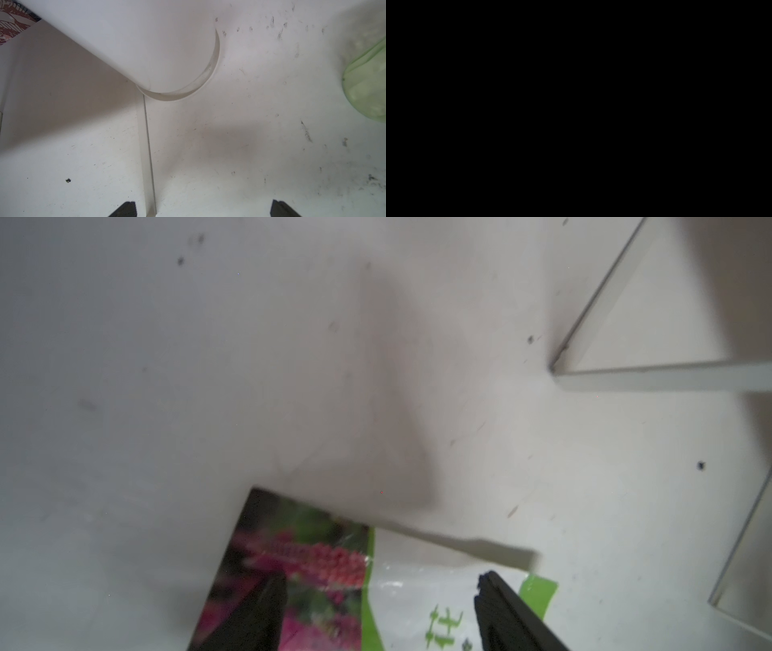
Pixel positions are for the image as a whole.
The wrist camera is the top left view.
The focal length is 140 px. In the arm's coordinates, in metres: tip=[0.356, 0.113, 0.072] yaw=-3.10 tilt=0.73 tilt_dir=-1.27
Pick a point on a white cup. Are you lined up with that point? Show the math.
White cup: at (152, 43)
Going straight down, the gripper lands at: (216, 190)
Gap right in the image ≈ -0.028 m
Gap up in the image ≈ 0.097 m
Image right, in the arm's axes = (cos(yaw), sin(yaw)) = (cos(-3.10), sin(-3.10)) = (-0.999, -0.042)
Image up, in the arm's axes = (-sin(yaw), cos(yaw)) = (0.042, -0.999)
Move = gap right * image right + gap up * image up = -0.028 * (-0.999, -0.042) + 0.097 * (0.042, -0.999) = (0.032, -0.096) m
Goal = tip + move = (0.356, 0.113) + (0.032, -0.096) = (0.388, 0.017) m
Length of the move = sqrt(0.032^2 + (-0.096)^2) = 0.101 m
Lined up (within 0.02 m)? 0.101 >= 0.02, so no
